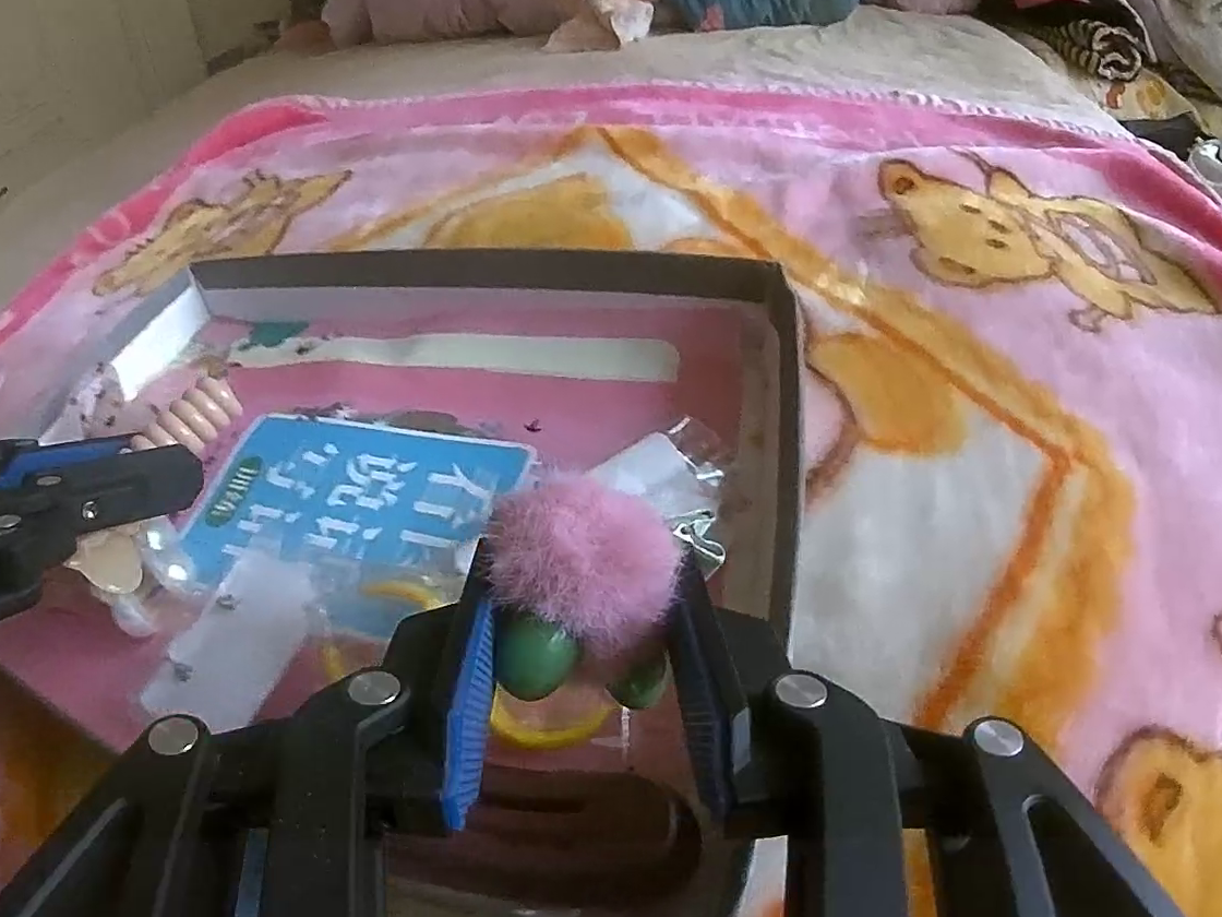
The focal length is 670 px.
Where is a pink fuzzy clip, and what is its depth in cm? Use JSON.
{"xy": [585, 552], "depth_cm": 10.1}
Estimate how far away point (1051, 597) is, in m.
0.153
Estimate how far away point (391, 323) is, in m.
0.303
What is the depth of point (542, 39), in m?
1.006
